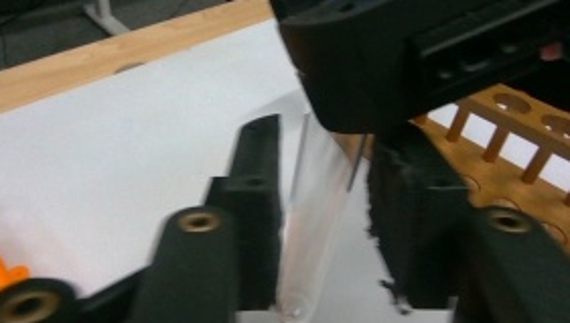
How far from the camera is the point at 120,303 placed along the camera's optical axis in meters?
0.067

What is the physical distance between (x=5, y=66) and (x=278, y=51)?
54.50 inches

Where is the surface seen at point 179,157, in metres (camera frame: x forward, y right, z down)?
(0.324, -0.077, -0.003)

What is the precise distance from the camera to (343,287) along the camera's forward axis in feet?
0.847

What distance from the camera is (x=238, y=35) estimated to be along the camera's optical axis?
46.8 centimetres

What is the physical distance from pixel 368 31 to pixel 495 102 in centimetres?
23.4

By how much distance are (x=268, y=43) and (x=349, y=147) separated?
400 mm

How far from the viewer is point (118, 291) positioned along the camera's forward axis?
0.068 metres

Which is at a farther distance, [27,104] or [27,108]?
[27,104]

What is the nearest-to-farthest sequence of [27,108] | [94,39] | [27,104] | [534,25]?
[534,25] → [27,108] → [27,104] → [94,39]

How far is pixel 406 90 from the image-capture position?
0.072 meters

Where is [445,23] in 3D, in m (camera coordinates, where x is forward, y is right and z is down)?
(0.066, 0.025, -0.021)

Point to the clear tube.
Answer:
(313, 220)

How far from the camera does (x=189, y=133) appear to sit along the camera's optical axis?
34.4cm

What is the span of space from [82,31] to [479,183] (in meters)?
1.716

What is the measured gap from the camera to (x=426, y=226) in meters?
0.071

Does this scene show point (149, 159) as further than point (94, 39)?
No

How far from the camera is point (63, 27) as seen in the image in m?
1.678
